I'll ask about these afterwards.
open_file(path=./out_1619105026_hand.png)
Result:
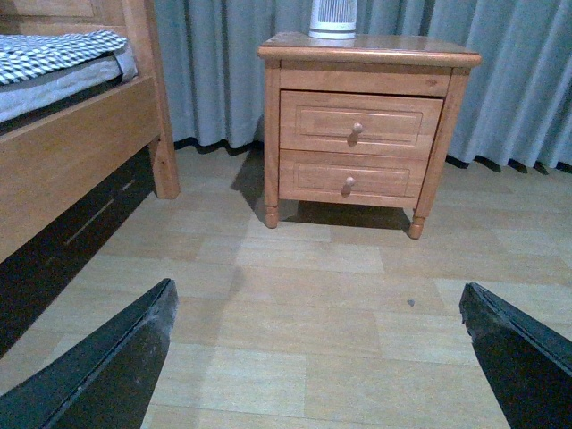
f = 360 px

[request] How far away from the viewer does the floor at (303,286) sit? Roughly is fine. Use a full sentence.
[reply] The floor at (303,286) lies at roughly 84 cm from the camera.
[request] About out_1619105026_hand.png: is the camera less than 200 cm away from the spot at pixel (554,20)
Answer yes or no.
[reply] Yes.
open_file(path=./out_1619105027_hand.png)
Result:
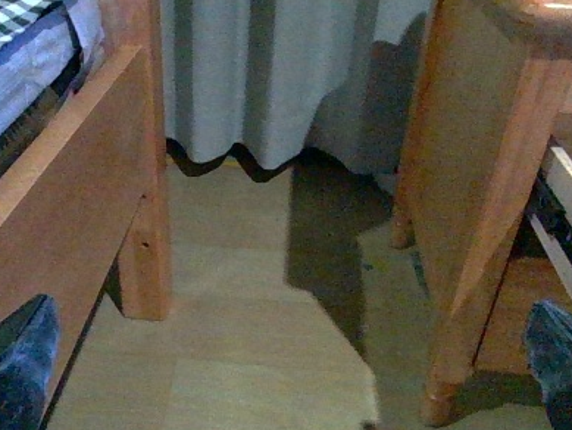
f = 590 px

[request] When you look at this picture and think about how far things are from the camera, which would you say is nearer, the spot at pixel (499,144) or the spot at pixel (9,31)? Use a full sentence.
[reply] In the comparison between the spot at pixel (499,144) and the spot at pixel (9,31), the closer to the camera is the spot at pixel (9,31).
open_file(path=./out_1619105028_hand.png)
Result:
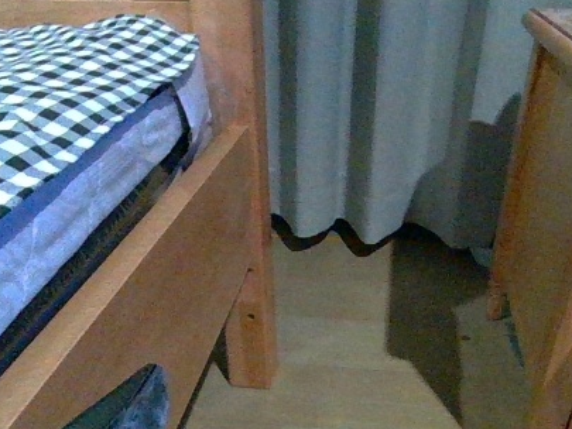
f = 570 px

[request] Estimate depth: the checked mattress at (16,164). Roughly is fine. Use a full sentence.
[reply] The camera is separated from the checked mattress at (16,164) by 31 cm.
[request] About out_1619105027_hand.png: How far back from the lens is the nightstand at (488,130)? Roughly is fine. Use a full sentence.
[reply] By my estimate, the nightstand at (488,130) is 53 cm from the camera.
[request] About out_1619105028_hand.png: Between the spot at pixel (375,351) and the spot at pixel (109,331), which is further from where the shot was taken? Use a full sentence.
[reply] Of the spot at pixel (109,331) and the spot at pixel (375,351), the more remote from the camera is the spot at pixel (375,351).
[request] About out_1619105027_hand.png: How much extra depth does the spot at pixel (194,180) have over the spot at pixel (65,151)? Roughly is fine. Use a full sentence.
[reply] The difference in camera distance, the spot at pixel (194,180) minus the spot at pixel (65,151), is 71 cm.
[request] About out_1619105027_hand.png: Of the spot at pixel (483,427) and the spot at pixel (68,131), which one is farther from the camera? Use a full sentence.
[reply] Between the spot at pixel (68,131) and the spot at pixel (483,427), the more distant from the lens is the spot at pixel (483,427).
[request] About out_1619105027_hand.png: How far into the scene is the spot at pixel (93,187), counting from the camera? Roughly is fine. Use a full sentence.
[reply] The z-distance from the camera to the spot at pixel (93,187) is 47 cm.
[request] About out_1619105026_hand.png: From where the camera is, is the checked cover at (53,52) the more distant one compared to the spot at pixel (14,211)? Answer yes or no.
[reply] Yes.
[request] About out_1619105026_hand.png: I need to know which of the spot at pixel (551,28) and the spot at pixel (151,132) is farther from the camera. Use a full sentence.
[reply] Between the spot at pixel (551,28) and the spot at pixel (151,132), the more distant from the lens is the spot at pixel (551,28).
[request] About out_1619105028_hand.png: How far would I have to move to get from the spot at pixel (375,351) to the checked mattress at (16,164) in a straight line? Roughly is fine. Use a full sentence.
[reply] The straight-line distance between the spot at pixel (375,351) and the checked mattress at (16,164) is 66 cm.
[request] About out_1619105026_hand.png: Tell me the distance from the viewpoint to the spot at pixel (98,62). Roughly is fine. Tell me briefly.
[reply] The spot at pixel (98,62) sits 74 cm from the camera.
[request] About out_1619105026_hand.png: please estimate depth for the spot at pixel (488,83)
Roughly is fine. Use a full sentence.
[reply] The spot at pixel (488,83) appears at a camera distance of 117 cm.
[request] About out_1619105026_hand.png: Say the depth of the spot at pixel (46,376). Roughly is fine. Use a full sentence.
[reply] Seen from the camera, the spot at pixel (46,376) lies at a depth of 6 cm.
